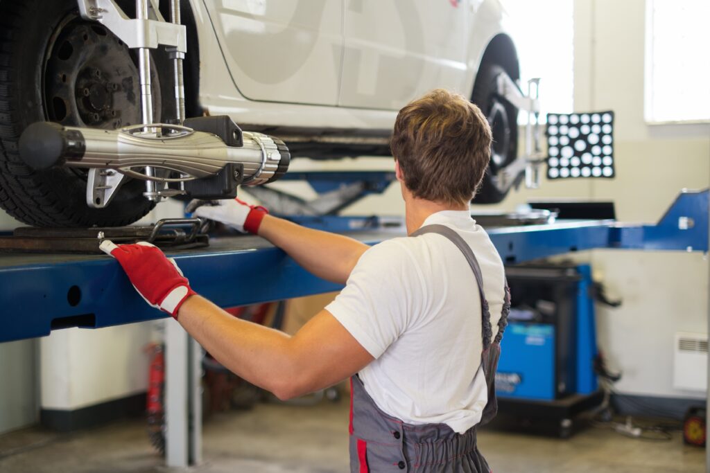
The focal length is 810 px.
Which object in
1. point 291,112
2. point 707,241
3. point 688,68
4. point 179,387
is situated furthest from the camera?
point 688,68

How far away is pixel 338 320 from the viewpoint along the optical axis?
1.46 meters

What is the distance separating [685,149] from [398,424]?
5081 millimetres

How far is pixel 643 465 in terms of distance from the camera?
500 cm

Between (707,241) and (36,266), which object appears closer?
(36,266)

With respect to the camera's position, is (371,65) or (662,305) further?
(662,305)

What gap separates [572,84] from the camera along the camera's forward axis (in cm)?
643

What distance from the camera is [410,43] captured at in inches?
117

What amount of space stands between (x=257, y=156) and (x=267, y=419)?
4843 mm

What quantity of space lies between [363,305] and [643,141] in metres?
5.24

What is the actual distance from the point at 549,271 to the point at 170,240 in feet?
14.4

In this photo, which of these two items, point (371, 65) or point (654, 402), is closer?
point (371, 65)

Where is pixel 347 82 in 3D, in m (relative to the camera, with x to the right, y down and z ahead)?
(-0.03, -0.50, 2.65)

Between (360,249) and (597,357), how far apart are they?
14.2 feet

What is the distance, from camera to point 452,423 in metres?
1.63

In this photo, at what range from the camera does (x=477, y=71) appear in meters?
3.69

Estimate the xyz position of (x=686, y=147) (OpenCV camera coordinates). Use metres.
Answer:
(2.44, -0.66, 6.00)

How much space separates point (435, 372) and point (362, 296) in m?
0.25

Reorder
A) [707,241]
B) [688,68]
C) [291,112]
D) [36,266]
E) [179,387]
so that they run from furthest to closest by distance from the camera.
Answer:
[688,68], [179,387], [707,241], [291,112], [36,266]

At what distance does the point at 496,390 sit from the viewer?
5.59 meters

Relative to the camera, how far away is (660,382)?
6.11 metres

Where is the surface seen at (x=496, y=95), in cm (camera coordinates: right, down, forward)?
(68, -68, 391)

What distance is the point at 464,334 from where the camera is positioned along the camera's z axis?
1604 mm
